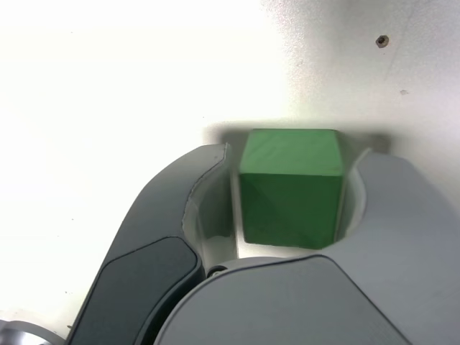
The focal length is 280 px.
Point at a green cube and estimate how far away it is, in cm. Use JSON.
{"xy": [291, 168], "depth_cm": 10.8}
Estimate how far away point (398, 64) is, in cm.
11.2
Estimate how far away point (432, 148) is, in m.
0.128
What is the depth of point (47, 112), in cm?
16.5
